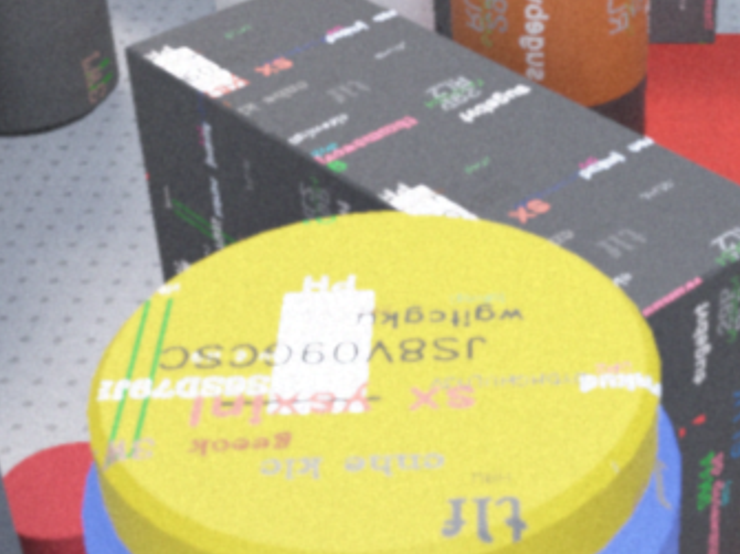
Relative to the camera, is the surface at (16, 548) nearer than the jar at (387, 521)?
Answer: No.
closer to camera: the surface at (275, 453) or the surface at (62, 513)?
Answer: The surface at (275, 453).
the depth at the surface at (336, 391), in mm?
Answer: 239 mm.
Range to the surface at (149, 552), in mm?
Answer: 229 mm.
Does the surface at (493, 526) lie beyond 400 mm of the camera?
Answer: No.
